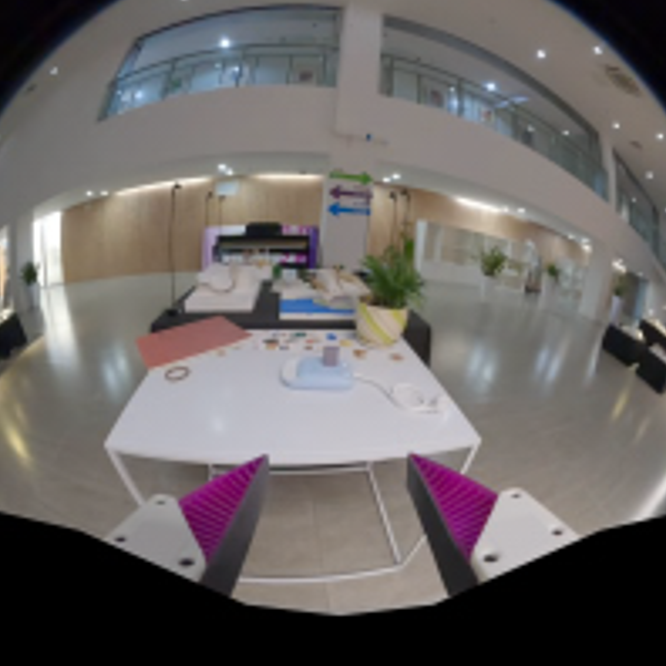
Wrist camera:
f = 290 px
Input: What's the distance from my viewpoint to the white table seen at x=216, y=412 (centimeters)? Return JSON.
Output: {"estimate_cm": 59.6}
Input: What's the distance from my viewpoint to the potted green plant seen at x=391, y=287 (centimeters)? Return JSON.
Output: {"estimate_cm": 88.5}
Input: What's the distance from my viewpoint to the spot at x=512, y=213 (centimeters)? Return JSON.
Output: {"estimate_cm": 547.9}
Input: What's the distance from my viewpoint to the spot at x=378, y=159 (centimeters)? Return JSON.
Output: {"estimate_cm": 351.9}
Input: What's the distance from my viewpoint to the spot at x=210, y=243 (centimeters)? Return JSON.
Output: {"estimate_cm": 522.0}
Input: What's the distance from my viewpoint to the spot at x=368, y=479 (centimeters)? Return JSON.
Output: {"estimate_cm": 137.7}
